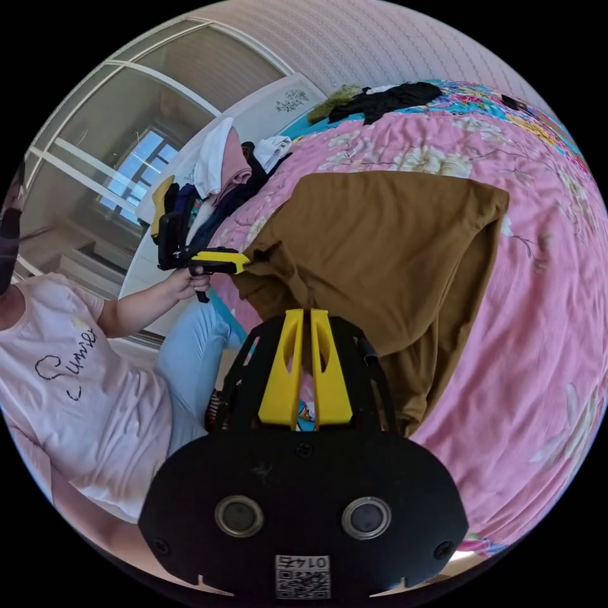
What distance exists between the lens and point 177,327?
48.9cm

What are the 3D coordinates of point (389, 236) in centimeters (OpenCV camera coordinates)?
(10.6, -9.1, 19.5)

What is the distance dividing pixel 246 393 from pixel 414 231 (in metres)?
0.227

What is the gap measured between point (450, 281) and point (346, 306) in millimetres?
111

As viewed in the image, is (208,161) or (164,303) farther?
(208,161)

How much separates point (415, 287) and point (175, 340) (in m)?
0.590

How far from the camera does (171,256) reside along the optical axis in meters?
0.275

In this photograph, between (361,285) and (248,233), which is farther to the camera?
(248,233)

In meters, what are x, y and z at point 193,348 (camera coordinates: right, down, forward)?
(-0.318, 0.111, 0.449)

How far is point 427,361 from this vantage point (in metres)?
0.130

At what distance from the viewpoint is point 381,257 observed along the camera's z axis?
0.192 metres

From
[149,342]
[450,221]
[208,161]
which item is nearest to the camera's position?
[450,221]

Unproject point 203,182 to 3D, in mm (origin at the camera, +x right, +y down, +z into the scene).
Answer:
(-425, -544, 568)

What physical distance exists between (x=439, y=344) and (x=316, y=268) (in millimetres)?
175

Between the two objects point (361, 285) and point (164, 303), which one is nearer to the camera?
point (361, 285)

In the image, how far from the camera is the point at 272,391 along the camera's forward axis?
6.8 cm

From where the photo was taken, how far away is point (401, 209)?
0.194 metres

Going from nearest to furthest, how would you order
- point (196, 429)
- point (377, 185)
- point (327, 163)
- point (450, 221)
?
point (450, 221)
point (377, 185)
point (196, 429)
point (327, 163)

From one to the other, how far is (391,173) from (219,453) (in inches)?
14.34

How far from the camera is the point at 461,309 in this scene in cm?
12.8

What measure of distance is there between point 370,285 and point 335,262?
2.47 inches

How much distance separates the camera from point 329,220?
27.0 centimetres

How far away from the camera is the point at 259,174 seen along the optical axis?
565 mm
